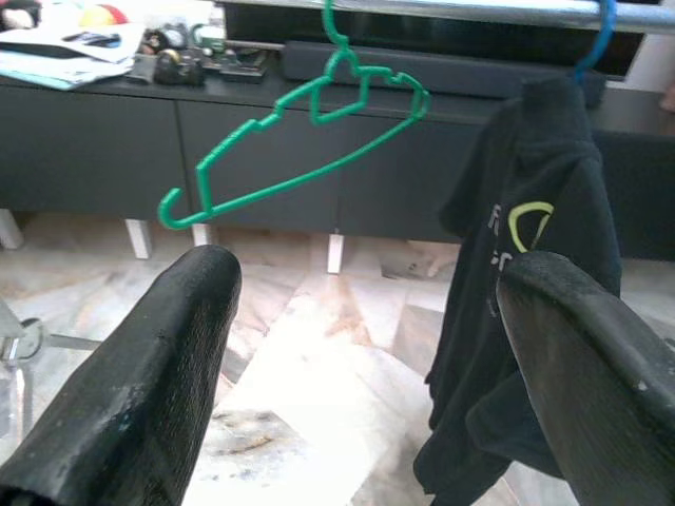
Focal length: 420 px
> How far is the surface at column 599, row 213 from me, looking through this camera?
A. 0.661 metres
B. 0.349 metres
B.
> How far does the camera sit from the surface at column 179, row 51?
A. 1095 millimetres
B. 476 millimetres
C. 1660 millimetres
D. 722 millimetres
A.
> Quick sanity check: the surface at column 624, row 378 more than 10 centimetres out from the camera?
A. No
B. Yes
A.
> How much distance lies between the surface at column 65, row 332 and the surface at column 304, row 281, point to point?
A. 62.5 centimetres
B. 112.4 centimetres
A.
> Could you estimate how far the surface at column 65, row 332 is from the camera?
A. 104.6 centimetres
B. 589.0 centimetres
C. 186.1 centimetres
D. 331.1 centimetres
A.
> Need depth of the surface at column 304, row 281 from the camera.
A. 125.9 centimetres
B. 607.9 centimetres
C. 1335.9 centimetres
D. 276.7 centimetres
A.
